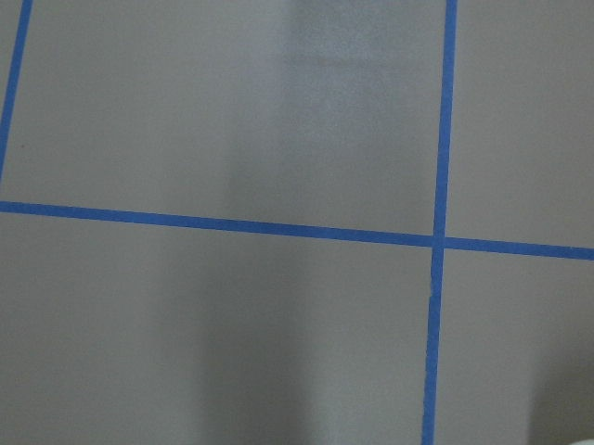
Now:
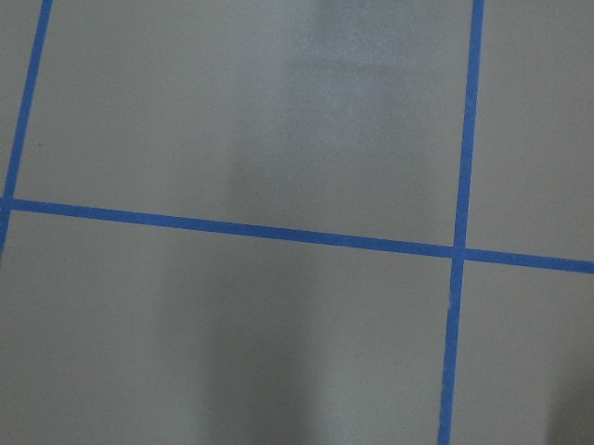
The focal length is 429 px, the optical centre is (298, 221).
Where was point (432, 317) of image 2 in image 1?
[414, 305]
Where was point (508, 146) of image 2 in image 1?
[484, 135]
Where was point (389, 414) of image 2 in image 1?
[374, 402]
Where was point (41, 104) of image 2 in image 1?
[23, 106]
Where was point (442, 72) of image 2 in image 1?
[418, 65]
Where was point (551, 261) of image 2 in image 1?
[529, 247]
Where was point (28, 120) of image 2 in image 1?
[11, 123]
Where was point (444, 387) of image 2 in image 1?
[427, 373]
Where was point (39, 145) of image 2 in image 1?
[22, 146]
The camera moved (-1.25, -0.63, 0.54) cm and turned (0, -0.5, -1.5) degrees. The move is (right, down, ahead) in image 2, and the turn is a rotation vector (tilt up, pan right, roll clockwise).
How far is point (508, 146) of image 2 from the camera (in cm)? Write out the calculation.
In image 1: (484, 135)
Lens distortion: small
Corrected for the turn = (484, 135) rotated by (0, 0.5, 1.5) degrees = (491, 140)
Parallax in x = 491 - 508 = -17 px
Pixels from centre = 491 - 298 = 193 px
Depth = (focal length · move right - pixels from centre · move ahead) / parallax = (429 · (-1.25) - 193 · 0.54) / (-17) = (-536.25 - 104.22) / (-17) = -640.47 / (-17) = 37.7 cm
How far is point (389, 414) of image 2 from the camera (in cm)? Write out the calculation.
In image 1: (374, 402)
Lens distortion: small
Corrected for the turn = (374, 402) rotated by (0, 0.5, 1.5) degrees = (373, 404)
Parallax in x = 373 - 389 = -16 px
Pixels from centre = 373 - 298 = 75 px
Depth = (focal length · move right - pixels from centre · move ahead) / parallax = (429 · (-1.25) - 75 · 0.54) / (-16) = (-536.25 - 40.5) / (-16) = -576.75 / (-16) = 36.0 cm
